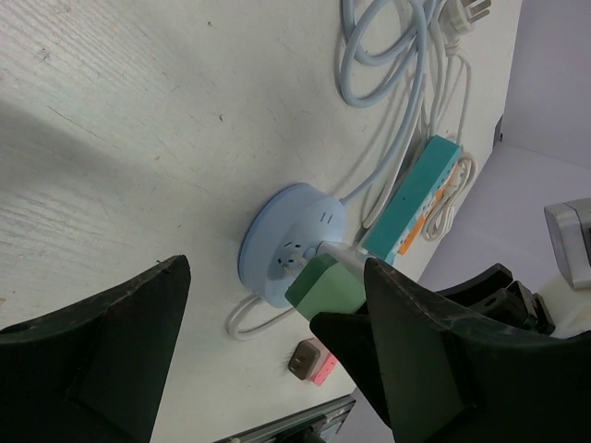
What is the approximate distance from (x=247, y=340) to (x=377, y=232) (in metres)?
0.190

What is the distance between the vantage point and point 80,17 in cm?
13.3

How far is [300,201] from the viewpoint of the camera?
267 mm

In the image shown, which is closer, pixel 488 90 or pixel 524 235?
pixel 488 90

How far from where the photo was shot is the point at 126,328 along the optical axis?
0.094 meters

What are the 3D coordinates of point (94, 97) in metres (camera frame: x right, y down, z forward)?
(-0.080, -0.053, 0.148)

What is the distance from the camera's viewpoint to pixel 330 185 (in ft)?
1.082

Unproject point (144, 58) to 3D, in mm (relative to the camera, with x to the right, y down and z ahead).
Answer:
(-63, -73, 157)

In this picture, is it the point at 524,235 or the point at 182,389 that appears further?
the point at 524,235

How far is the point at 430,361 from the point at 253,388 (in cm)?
36.2

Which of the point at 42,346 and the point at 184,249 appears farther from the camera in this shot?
the point at 184,249

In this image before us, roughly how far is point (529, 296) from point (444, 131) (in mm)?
367

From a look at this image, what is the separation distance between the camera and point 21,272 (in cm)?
15.7

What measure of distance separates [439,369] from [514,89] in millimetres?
823

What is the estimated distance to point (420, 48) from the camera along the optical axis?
0.323 m

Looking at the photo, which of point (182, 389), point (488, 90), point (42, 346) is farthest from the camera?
point (488, 90)

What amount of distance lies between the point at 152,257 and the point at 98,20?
122 millimetres

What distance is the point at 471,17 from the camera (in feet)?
1.011

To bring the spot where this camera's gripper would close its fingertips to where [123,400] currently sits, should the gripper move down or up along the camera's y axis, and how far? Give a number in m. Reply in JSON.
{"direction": "down", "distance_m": 0.028}

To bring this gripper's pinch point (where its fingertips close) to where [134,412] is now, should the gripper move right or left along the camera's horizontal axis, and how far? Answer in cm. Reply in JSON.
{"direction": "left", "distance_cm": 3.7}

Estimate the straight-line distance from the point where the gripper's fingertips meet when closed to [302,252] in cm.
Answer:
13.6

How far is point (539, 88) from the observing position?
0.682 m

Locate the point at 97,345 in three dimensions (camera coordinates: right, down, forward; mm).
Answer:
(-43, 27, 80)

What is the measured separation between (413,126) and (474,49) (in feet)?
0.632

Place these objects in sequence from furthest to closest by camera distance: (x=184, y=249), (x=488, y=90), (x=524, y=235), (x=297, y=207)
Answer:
1. (x=524, y=235)
2. (x=488, y=90)
3. (x=297, y=207)
4. (x=184, y=249)

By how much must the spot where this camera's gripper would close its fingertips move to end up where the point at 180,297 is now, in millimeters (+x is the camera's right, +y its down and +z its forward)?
(-36, 11, -11)

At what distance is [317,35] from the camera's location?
23.2 cm
